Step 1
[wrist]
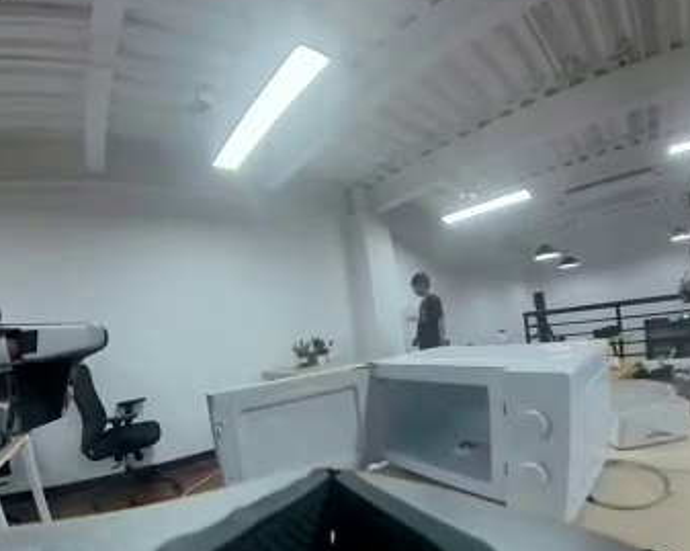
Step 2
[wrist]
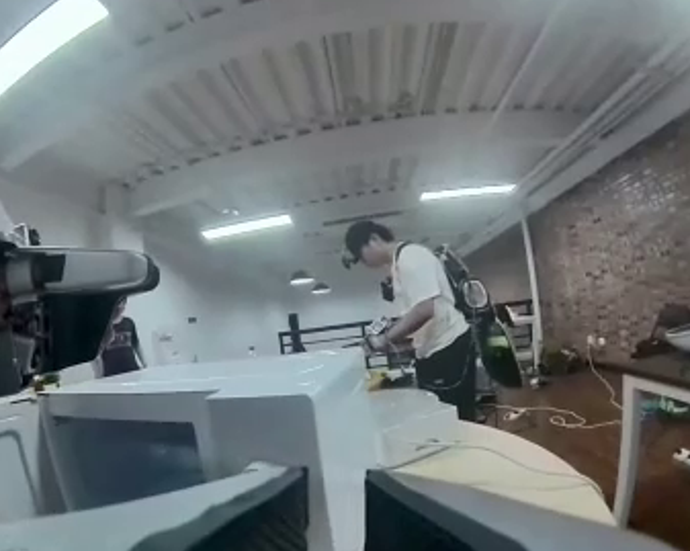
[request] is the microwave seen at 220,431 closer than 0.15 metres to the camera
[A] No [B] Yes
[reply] A
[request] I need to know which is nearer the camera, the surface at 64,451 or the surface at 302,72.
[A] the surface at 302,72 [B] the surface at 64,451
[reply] B
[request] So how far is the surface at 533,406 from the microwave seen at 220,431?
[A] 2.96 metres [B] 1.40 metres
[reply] A
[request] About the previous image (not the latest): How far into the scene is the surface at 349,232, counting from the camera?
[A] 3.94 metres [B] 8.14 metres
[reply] A
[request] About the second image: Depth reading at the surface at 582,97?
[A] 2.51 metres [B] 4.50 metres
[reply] A
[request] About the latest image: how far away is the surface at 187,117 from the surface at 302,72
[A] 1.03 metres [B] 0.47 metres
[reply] A
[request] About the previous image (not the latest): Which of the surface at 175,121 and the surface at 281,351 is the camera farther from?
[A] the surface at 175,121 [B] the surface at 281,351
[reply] B
